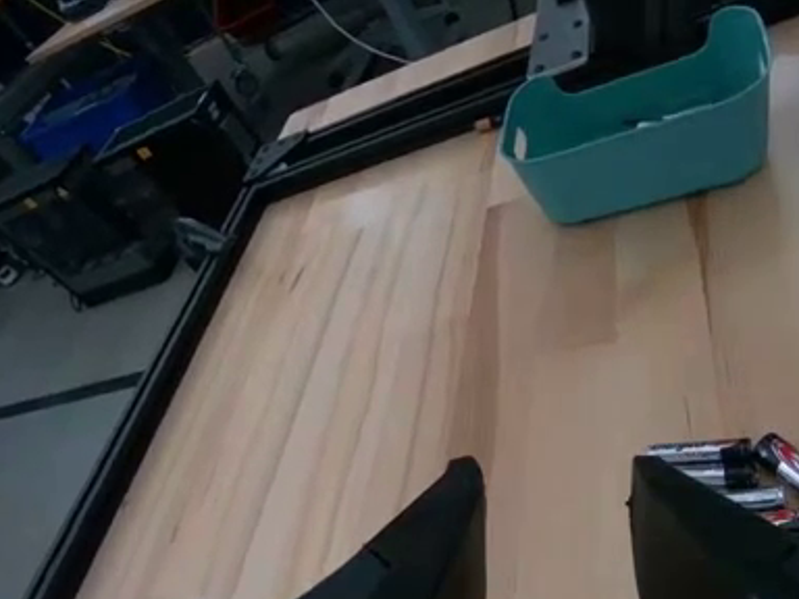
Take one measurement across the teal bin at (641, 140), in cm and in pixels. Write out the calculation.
Actual size ≈ 13.6 cm
Opposite edges: (519, 172), (767, 81)
Apparent size = √((767 − 519)² + (172 − 81)²) = 264 px
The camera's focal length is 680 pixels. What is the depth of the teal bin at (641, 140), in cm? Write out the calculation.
Depth = focal length × actual size ÷ apparent size = 680 × 13.6 ÷ 264 = 35.0 cm
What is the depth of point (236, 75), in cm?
348.6
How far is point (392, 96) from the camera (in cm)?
66.2
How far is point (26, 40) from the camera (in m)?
3.109
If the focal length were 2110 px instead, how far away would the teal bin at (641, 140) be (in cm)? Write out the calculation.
Depth = focal length × actual size ÷ apparent size = 2110 × 13.6 ÷ 264 = 108.7 cm
